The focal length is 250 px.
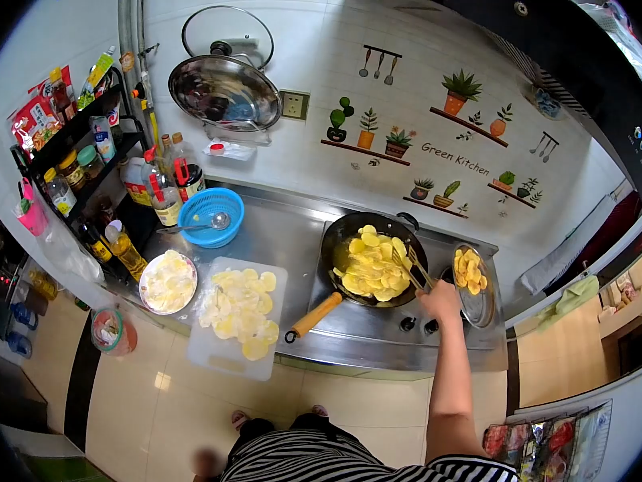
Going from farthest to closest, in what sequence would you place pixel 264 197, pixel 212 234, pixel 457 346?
pixel 264 197 > pixel 212 234 > pixel 457 346

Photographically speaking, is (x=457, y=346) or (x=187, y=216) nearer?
(x=457, y=346)

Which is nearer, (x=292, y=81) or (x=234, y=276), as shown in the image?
(x=292, y=81)

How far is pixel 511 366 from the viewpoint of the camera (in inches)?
51.26

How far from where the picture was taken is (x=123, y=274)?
0.598 m

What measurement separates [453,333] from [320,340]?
367mm

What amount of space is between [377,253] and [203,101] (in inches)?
25.69

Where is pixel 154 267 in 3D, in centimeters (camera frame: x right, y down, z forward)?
(-52.0, 8.3, 64.0)

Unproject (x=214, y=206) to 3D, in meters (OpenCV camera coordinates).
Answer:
(-0.353, -0.117, 0.765)

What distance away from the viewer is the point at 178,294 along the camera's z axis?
60.6 cm

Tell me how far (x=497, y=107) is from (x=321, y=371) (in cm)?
145.5

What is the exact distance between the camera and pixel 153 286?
61.0 centimetres

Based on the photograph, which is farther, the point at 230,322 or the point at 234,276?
the point at 234,276

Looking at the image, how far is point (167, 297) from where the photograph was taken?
1.962ft

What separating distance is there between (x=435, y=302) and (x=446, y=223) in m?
0.539

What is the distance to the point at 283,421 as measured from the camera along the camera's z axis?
108.3 cm

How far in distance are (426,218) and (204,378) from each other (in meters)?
1.351

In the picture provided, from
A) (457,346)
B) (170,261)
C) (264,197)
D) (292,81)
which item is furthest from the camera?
(264,197)

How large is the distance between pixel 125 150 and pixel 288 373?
1357 mm

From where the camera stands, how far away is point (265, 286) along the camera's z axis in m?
0.692

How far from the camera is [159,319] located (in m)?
1.129

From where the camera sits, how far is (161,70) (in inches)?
22.55

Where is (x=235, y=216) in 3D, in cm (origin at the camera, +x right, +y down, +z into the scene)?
(-27.9, -8.0, 77.2)
